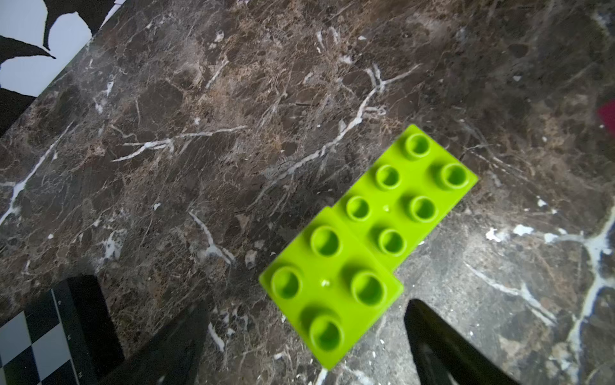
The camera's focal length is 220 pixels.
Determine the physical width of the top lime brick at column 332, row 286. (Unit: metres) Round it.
0.03
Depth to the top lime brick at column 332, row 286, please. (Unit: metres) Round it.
0.06
